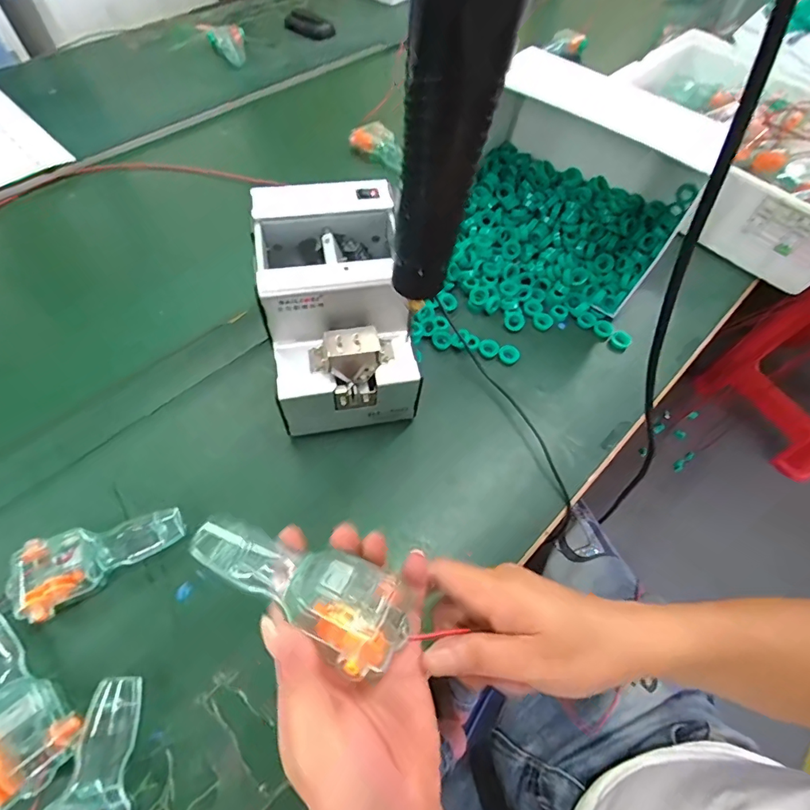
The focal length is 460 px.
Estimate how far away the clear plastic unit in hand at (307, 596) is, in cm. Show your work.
Edges: (210, 517), (393, 658)
Real size ≈ 12.9 cm
Size in the image = √((393 - 210)² + (658 - 517)²) = 231 px
Depth = focal length × real size / size in the image = 460 × 12.9 / 231 = 25.7 cm
